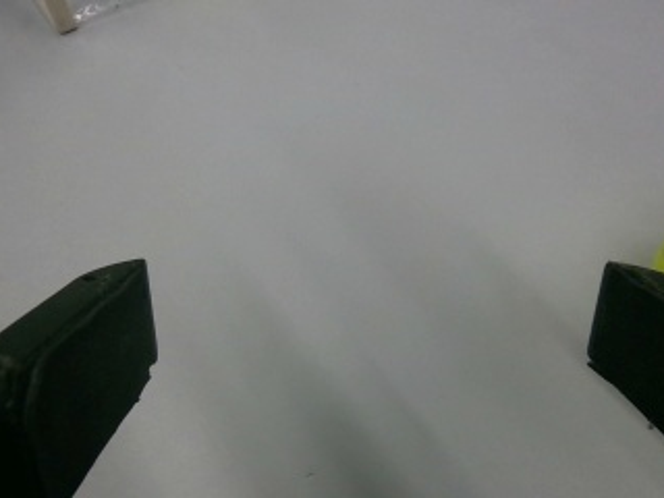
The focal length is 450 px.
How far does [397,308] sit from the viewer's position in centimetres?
16.2

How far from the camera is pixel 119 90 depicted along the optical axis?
21.6 centimetres

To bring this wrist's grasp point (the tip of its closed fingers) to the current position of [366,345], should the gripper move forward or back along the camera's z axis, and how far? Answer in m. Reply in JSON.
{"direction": "forward", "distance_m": 0.043}

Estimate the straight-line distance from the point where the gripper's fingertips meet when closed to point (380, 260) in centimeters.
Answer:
5.9

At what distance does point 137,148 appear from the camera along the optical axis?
7.81 inches

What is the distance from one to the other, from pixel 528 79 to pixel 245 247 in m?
0.16

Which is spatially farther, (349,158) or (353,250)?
(349,158)

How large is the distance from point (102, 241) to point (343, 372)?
0.11 meters

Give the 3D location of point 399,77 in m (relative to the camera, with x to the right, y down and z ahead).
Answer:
(0.033, -0.083, 0.218)

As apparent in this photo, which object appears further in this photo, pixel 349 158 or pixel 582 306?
pixel 349 158

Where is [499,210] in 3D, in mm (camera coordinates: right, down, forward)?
(67, -15, 180)

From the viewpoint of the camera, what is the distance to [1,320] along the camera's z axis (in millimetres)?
161

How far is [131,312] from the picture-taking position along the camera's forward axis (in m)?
0.08

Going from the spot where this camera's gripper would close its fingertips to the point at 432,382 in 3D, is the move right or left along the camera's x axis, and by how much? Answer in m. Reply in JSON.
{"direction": "right", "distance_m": 0.024}

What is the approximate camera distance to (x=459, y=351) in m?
0.15

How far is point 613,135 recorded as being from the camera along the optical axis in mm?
198

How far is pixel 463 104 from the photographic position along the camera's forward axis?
20.9cm

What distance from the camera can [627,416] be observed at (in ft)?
0.47

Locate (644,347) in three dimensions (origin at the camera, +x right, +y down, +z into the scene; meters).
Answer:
(0.054, 0.017, 0.078)

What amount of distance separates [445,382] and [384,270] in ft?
0.15

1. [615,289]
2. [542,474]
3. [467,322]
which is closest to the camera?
[615,289]

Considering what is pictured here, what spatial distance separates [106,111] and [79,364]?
0.591ft

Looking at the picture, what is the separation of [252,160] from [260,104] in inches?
1.31

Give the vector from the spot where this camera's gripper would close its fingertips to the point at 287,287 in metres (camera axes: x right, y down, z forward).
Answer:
(-0.026, 0.008, 0.054)

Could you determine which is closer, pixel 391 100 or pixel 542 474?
pixel 542 474

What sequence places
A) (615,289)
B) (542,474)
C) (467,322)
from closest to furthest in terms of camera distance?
(615,289) < (542,474) < (467,322)

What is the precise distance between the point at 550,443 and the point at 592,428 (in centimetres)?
1.5
